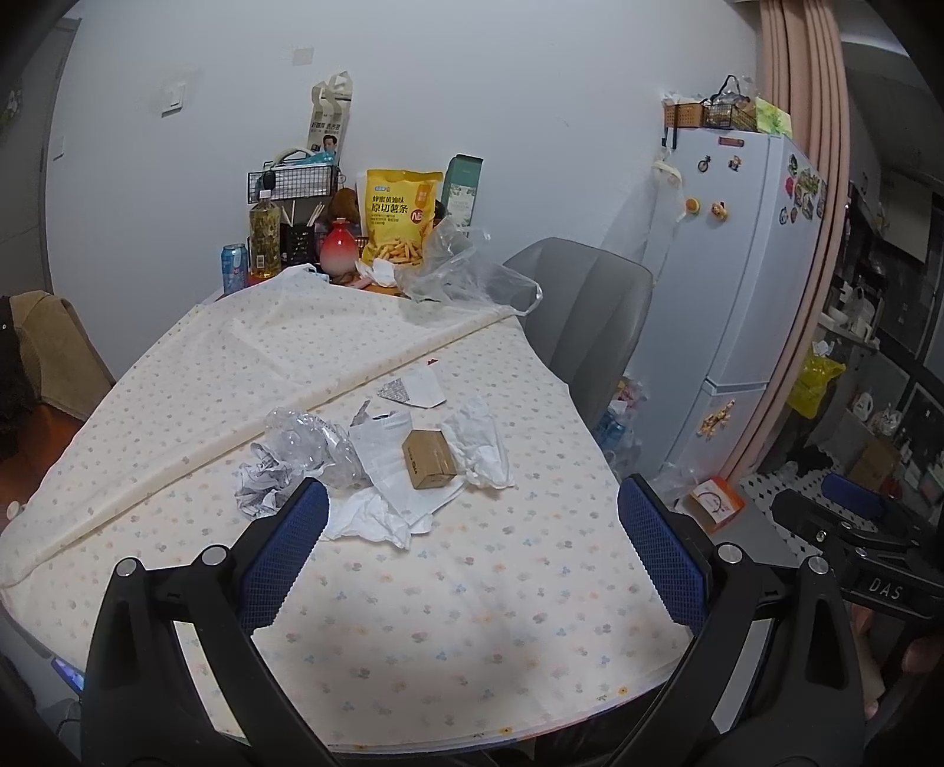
[request] Suppose you skip the torn white packet near column 416, row 387 except when it is nearer the camera than the crumpled printed wrapper. Do you skip the torn white packet near column 416, row 387?
Options: yes | no
[reply] yes
[request] Is it true that the crumpled printed wrapper is anywhere but the left half of the image?
Options: yes | no
[reply] no
[request] To touch the crumpled printed wrapper and then the torn white packet near column 416, row 387, should the gripper travel to the left or right?
Options: right | left
[reply] right
